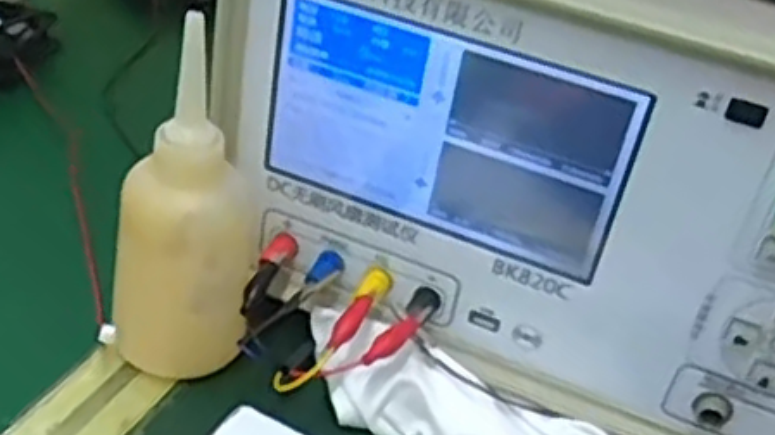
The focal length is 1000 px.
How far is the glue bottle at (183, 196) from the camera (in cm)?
44.6
